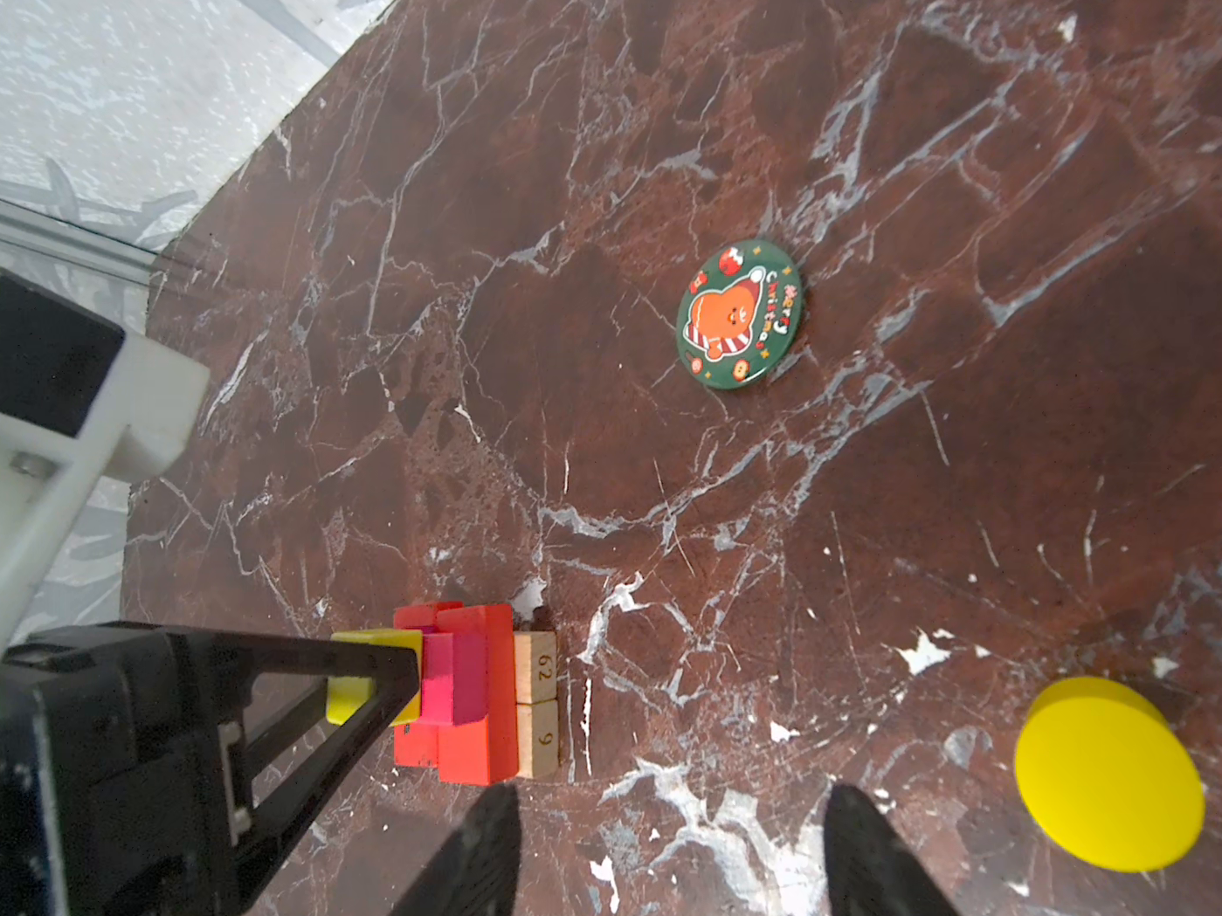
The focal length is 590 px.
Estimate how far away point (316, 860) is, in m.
0.321
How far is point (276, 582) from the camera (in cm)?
38.3
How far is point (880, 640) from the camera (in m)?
0.172
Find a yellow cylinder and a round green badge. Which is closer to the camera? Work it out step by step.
Yellow cylinder: at (1108, 774), depth ≈ 11.6 cm
Round green badge: at (739, 315), depth ≈ 20.1 cm
Comparison: 11.6 < 20.1
Closer: yellow cylinder
